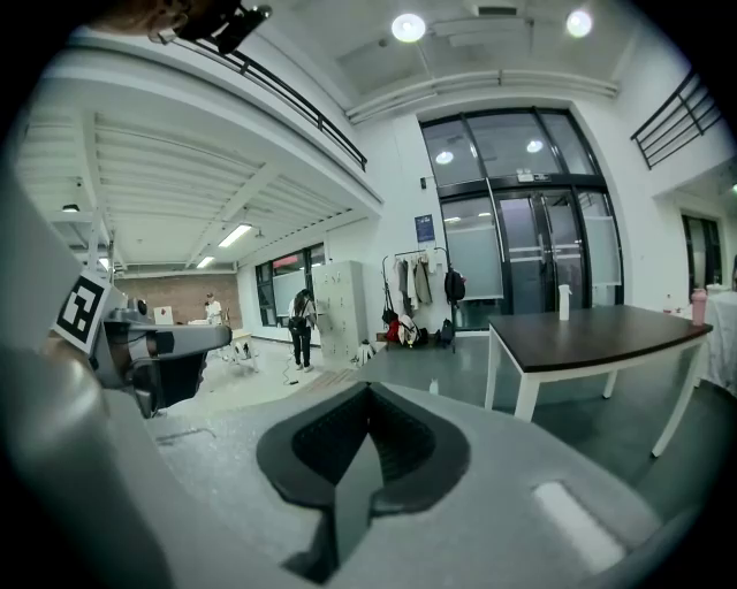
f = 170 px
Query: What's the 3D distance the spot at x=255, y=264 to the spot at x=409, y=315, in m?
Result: Roughly 4.966 metres.
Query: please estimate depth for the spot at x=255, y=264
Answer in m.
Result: It's roughly 4.884 metres from the lens.
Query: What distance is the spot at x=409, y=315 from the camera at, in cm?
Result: Around 265.8 centimetres.
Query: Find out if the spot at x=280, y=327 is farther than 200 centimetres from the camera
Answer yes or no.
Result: Yes
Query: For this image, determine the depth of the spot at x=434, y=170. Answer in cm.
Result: The depth is 271.4 centimetres.
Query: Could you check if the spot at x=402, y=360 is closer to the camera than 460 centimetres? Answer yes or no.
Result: Yes
